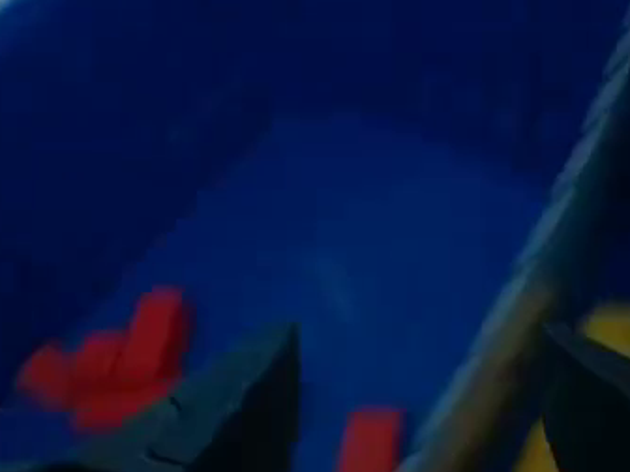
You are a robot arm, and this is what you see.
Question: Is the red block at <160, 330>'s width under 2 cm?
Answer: No

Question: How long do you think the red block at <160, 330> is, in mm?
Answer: 64 mm

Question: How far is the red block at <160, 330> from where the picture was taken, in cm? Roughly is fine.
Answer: 40 cm

